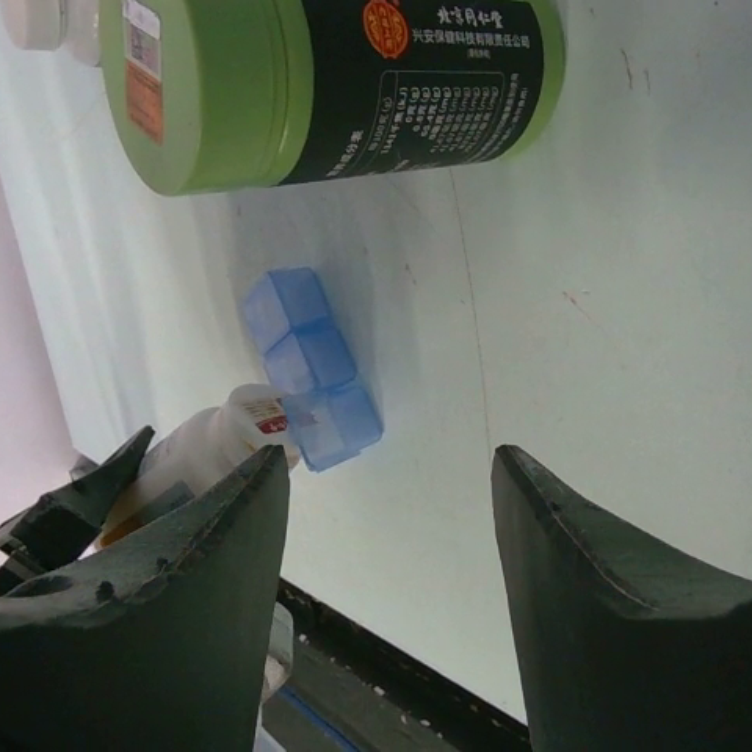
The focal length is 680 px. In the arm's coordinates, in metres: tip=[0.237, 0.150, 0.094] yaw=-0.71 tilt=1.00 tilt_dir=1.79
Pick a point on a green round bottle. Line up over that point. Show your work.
Green round bottle: at (273, 93)
Going straight down, the gripper lands at: (605, 376)
Offset right in the picture ≈ -0.018 m
Offset up in the picture ≈ 0.075 m
Picture right, in the arm's axes = (cos(yaw), sin(yaw)) = (cos(-0.71), sin(-0.71)) = (0.758, -0.652)
Picture up, in the arm's axes = (-sin(yaw), cos(yaw)) = (0.652, 0.758)
Move = offset right · picture right + offset up · picture up = -0.018 · (0.758, -0.652) + 0.075 · (0.652, 0.758) = (0.035, 0.069) m
Goal = tip + move = (0.237, 0.150) + (0.035, 0.069) = (0.272, 0.219) m
Distance to move = √(0.035² + 0.069²) = 0.077 m
Lined up before moving (within 0.02 m)? 0.077 ≥ 0.02, so no
